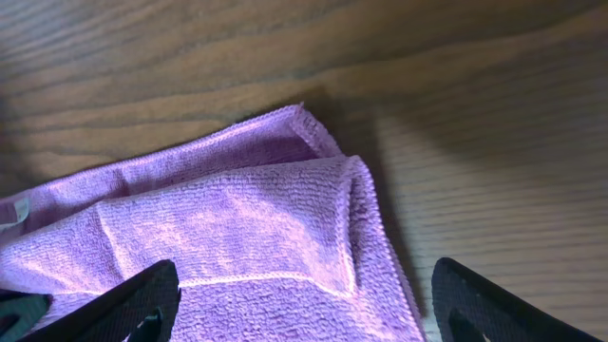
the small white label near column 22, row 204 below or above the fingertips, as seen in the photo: above
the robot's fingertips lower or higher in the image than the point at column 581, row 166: lower
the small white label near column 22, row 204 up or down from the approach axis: down
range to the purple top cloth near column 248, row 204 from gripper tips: 5.3 cm
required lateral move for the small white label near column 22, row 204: left
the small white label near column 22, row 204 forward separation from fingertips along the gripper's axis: 11.9 cm
